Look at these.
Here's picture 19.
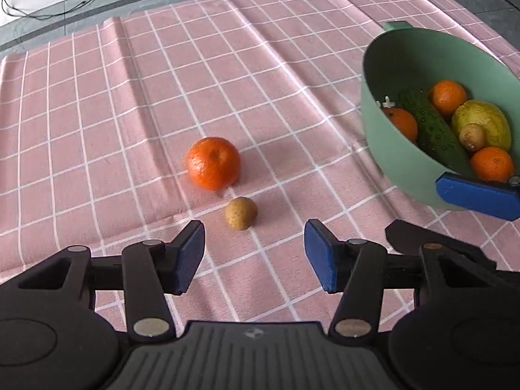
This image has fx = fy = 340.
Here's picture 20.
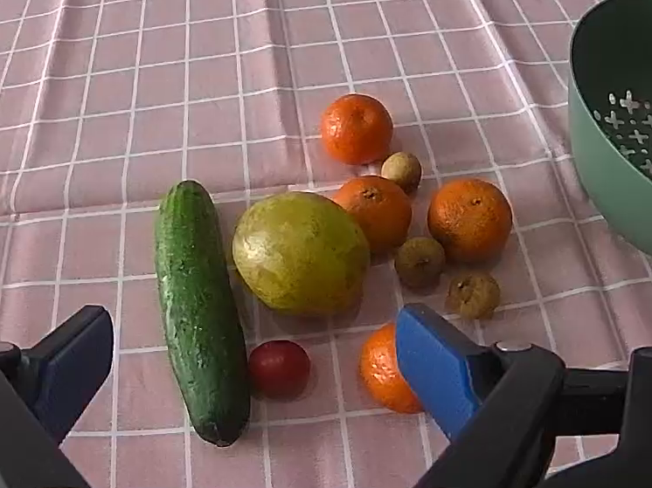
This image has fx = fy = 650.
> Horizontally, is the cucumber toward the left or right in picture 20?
left
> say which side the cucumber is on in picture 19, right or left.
right
